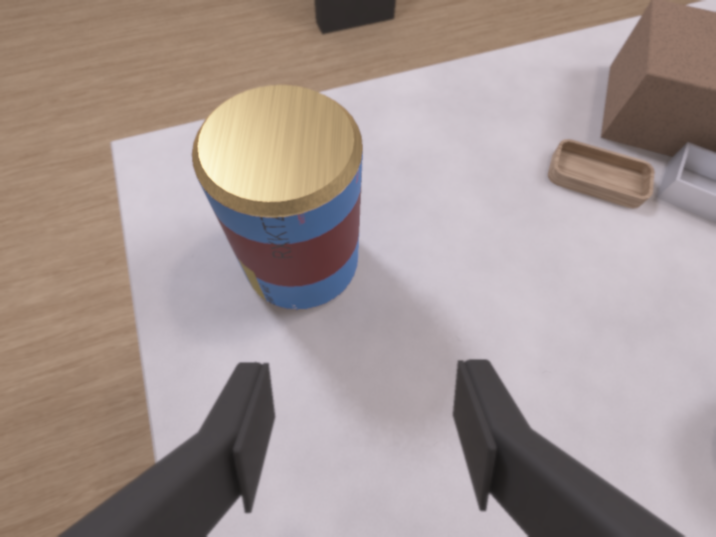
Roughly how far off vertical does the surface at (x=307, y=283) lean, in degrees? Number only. 0
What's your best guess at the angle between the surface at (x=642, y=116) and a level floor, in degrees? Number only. 90
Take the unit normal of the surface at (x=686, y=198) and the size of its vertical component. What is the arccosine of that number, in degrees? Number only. 90
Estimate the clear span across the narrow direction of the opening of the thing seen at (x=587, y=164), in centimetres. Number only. 3.2
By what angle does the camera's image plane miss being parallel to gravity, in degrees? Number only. 63
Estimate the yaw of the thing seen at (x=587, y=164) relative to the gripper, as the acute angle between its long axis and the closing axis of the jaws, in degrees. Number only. 22
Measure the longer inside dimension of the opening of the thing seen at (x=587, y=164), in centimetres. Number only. 6.4
